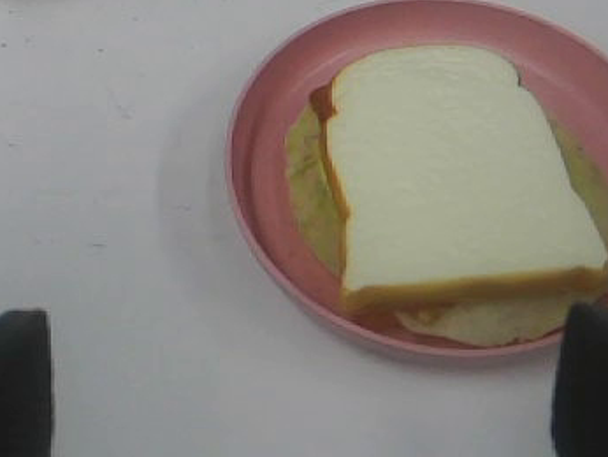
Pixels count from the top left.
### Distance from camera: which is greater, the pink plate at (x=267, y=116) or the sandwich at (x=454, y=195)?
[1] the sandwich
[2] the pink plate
2

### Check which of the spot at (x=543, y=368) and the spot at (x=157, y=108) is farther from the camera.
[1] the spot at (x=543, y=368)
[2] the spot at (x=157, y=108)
2

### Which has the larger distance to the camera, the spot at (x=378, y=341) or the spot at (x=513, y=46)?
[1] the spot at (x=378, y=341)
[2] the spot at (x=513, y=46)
2

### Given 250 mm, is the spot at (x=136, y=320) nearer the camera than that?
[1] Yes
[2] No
2

